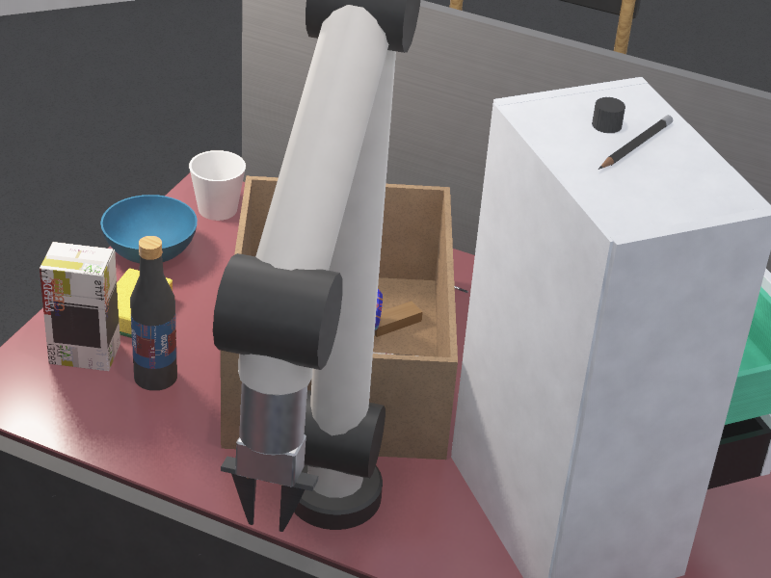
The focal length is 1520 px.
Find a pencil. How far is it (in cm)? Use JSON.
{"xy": [637, 142], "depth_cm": 163.5}
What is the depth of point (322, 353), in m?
1.405
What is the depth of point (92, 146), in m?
3.865
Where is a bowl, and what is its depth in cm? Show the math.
Position in the image: (148, 222)
Edge pixels: (102, 230), (196, 226)
Apparent size = √((196 − 102)² + (230 − 226)²) = 94 px
Real size ≈ 14.2 cm
Distance = focal length × real size ÷ apparent size = 1520 × 14.2 ÷ 94 = 229.6 cm
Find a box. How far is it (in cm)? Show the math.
Position in the image: (80, 305)
Edge pixels: (76, 244), (83, 367)
Apparent size = √((83 − 76)² + (367 − 244)²) = 123 px
Real size ≈ 17.9 cm
Distance = focal length × real size ÷ apparent size = 1520 × 17.9 ÷ 123 = 221.2 cm
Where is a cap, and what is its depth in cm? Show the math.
Position in the image: (608, 115)
Edge pixels: (605, 132), (611, 97)
Apparent size = √((611 − 605)² + (132 − 97)²) = 36 px
Real size ≈ 3.9 cm
Distance = focal length × real size ÷ apparent size = 1520 × 3.9 ÷ 36 = 164.7 cm
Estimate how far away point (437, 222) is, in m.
2.268
